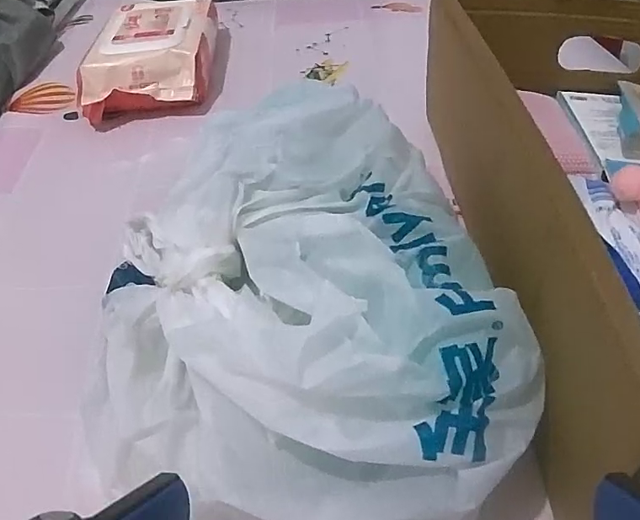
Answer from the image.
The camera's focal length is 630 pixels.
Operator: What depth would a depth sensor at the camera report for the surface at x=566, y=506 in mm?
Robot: 233
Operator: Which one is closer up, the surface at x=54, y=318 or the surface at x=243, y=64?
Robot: surface at x=54, y=318
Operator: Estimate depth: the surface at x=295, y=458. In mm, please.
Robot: 208
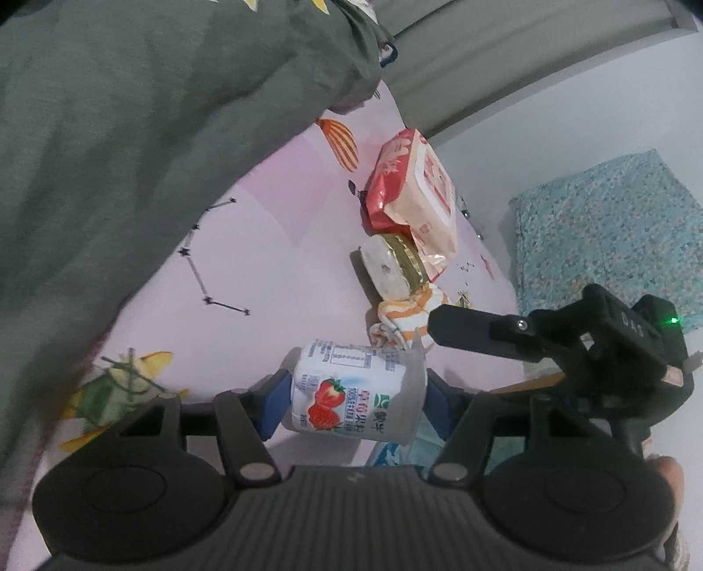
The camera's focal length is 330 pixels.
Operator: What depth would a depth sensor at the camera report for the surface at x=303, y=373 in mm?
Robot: 143
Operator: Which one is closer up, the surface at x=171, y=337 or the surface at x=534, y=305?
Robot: surface at x=171, y=337
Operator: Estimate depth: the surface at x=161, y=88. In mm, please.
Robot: 98
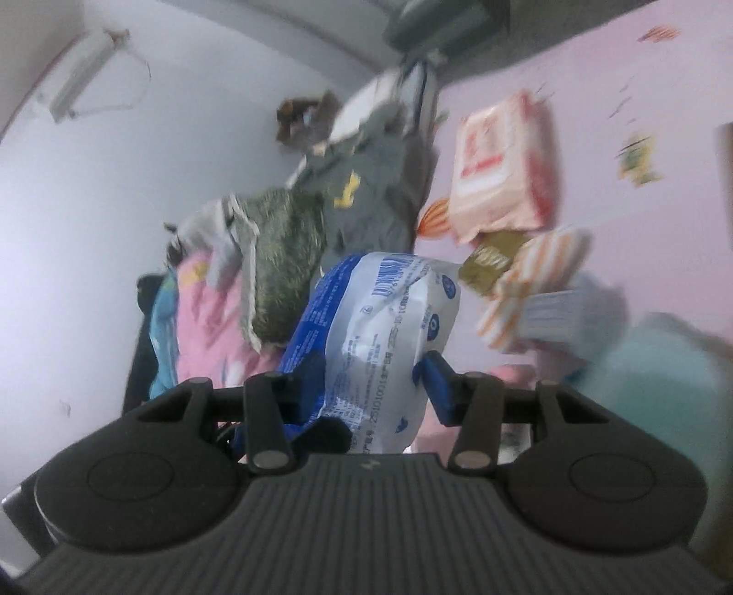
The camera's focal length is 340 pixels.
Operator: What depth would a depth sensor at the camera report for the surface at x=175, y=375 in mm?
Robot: 1232
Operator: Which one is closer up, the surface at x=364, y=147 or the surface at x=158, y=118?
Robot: surface at x=364, y=147
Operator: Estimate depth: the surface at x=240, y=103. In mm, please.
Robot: 2534
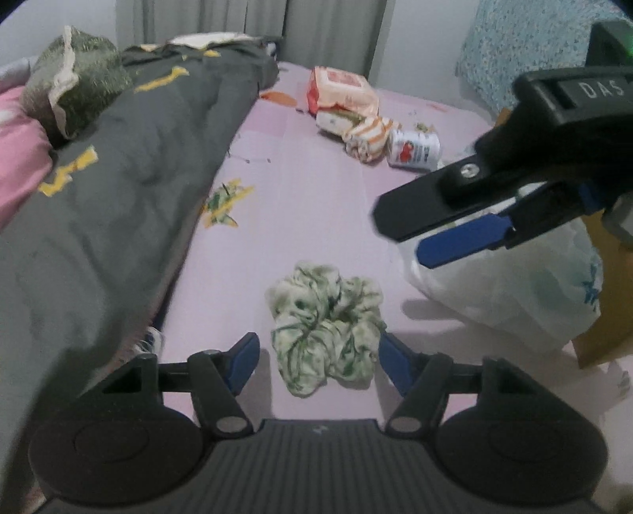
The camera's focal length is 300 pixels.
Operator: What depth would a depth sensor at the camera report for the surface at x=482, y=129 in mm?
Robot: 581
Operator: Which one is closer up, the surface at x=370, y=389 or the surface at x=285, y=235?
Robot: surface at x=370, y=389
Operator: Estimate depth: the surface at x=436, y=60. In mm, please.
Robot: 1558
